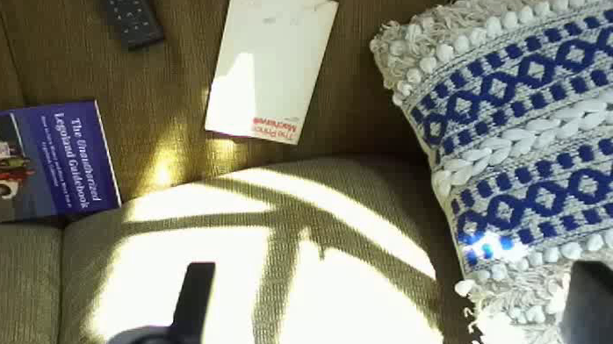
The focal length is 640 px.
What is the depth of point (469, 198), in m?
0.687
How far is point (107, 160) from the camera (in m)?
0.838
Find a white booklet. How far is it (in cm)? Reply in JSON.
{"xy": [279, 18], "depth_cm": 75.9}
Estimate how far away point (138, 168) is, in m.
0.849
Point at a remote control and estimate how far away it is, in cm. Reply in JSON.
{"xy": [134, 16], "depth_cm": 73.2}
